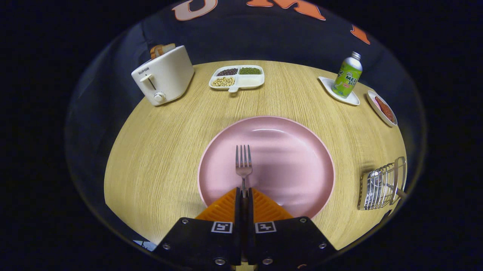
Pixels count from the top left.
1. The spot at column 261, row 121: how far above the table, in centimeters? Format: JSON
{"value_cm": 2.2}
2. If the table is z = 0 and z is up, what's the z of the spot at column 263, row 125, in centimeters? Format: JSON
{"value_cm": 1.5}
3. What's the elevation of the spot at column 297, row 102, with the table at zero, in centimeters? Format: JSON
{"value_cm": 0.0}
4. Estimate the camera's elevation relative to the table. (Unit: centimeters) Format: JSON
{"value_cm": 18.7}
